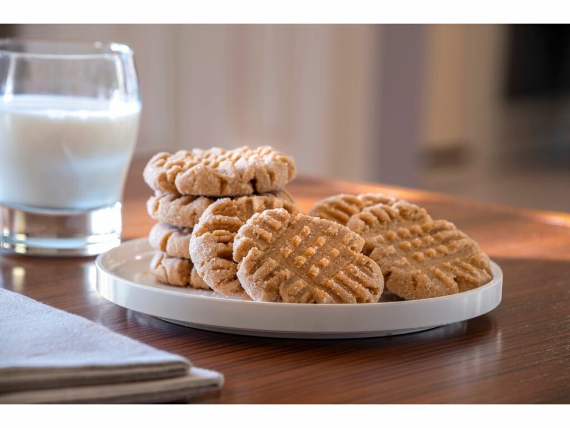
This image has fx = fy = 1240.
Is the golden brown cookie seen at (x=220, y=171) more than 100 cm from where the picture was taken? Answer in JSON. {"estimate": false}
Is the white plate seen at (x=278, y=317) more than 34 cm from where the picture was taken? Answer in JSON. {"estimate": true}
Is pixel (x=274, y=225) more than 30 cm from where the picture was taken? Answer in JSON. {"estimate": true}
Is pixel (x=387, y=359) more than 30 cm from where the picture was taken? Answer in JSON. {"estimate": true}
